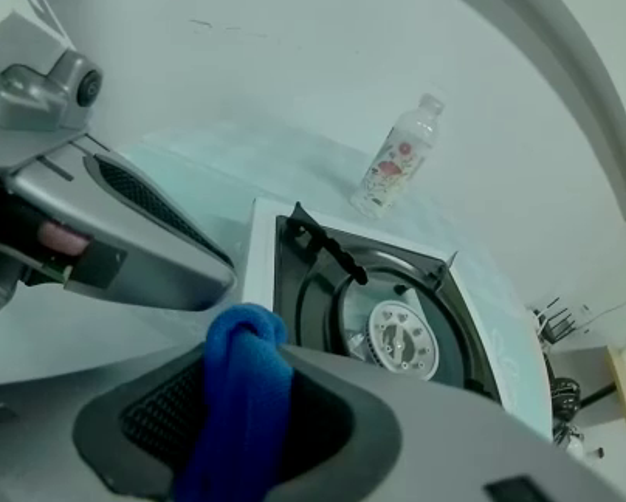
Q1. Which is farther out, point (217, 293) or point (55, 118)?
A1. point (217, 293)

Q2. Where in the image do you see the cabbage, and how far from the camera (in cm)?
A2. no cabbage in this image

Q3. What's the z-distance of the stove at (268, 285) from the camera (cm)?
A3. 15.6

